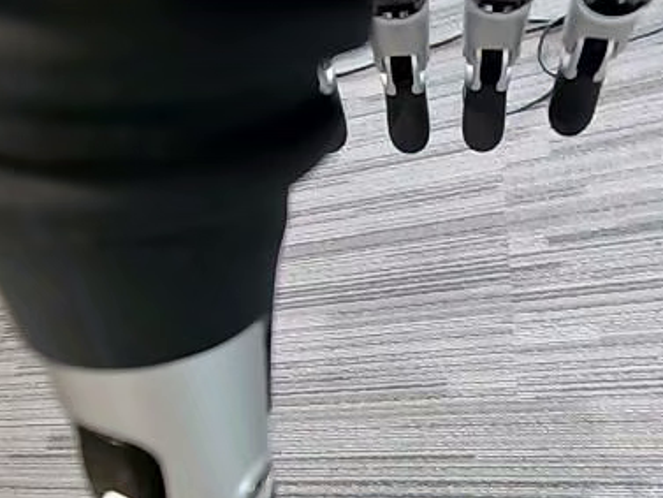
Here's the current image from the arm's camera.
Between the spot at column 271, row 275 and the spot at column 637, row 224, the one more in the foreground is the spot at column 271, row 275.
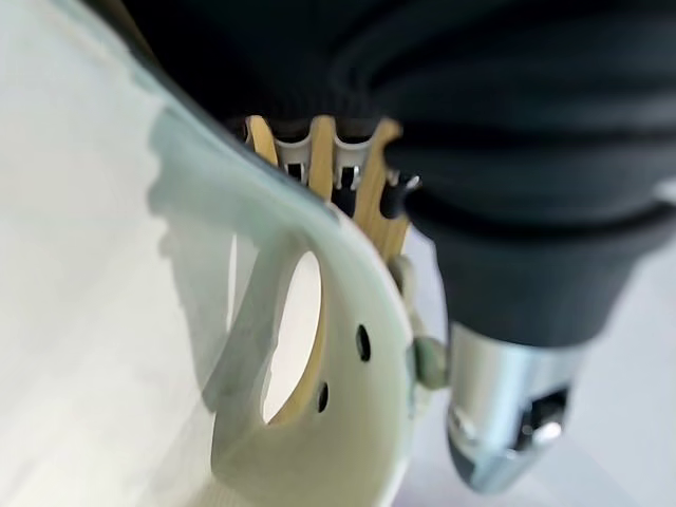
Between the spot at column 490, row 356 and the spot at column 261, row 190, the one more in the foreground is the spot at column 490, row 356.
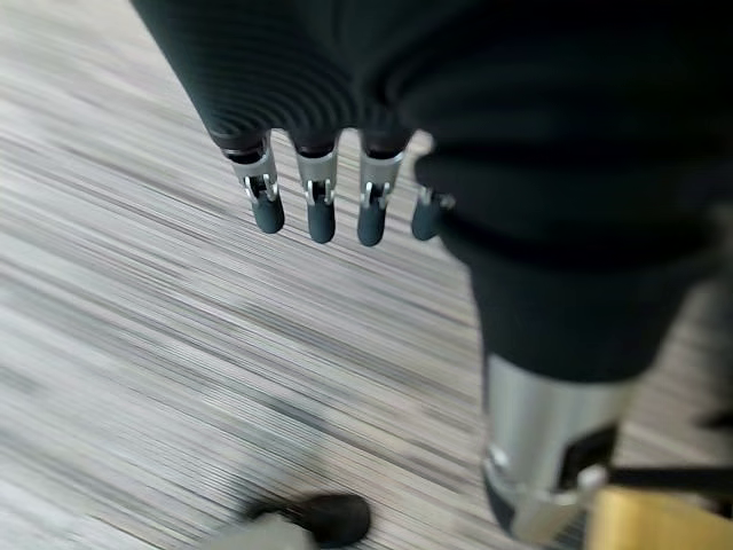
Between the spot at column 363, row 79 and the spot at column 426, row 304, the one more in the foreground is the spot at column 363, row 79.
